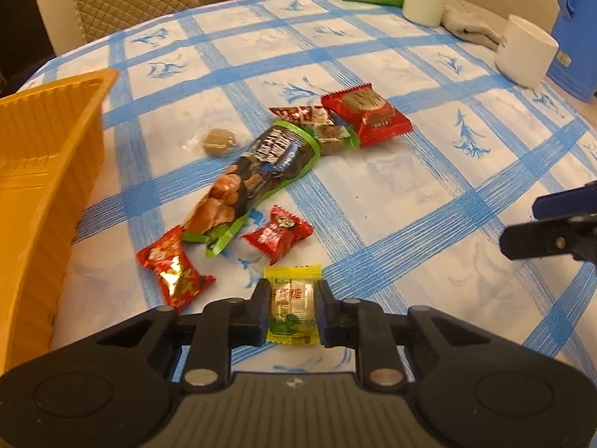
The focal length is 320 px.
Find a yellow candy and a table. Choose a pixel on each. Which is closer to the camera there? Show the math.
Yellow candy: pixel (292, 306), depth ~ 14.1 cm
Table: pixel (408, 179), depth ~ 22.4 cm
Comparison: 14.1 < 22.4
Closer to the camera: yellow candy
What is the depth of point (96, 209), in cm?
20.1
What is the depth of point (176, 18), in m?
0.402
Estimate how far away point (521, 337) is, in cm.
15.4
